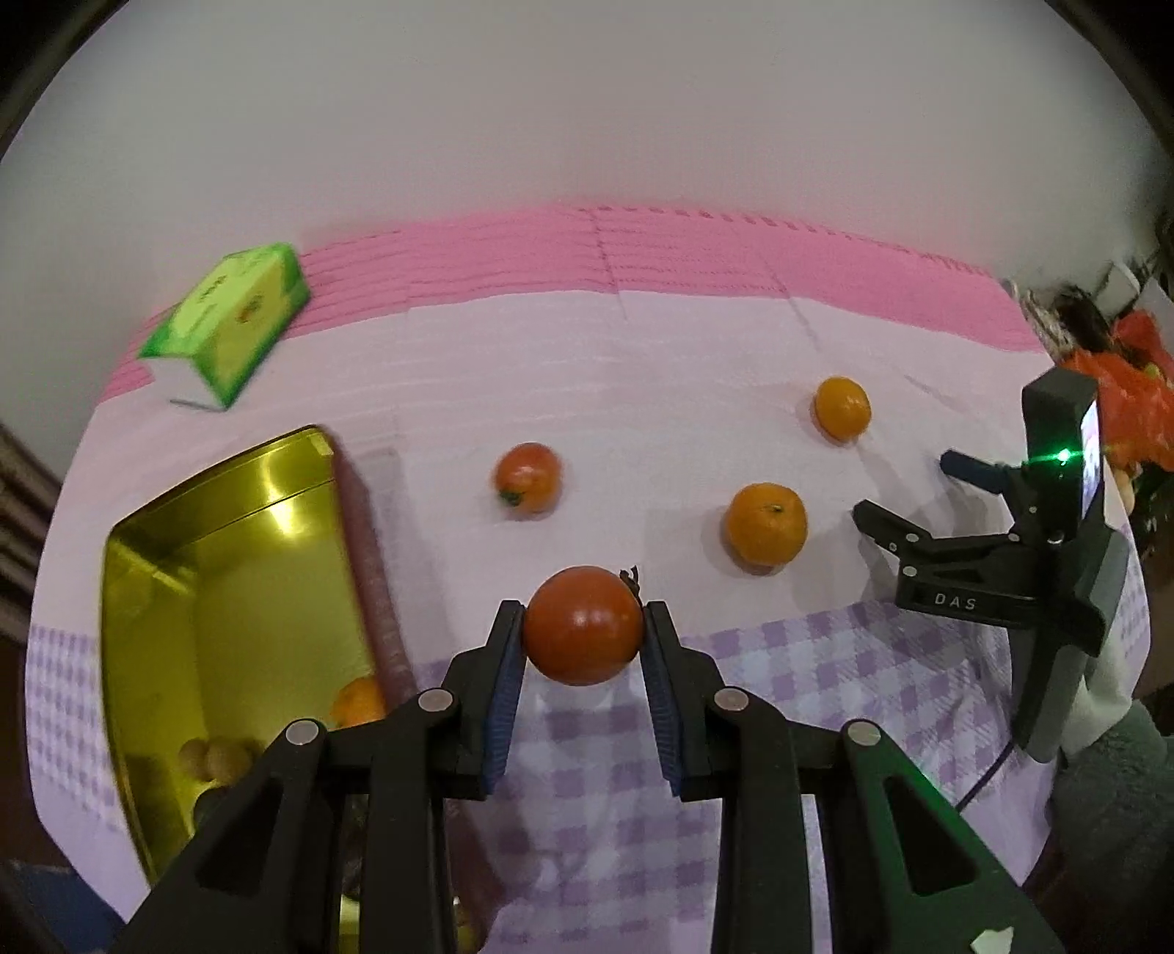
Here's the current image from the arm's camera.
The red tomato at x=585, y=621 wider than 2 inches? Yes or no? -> no
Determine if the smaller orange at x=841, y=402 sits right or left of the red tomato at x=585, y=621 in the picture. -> right
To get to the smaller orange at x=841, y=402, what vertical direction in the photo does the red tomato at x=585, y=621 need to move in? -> up
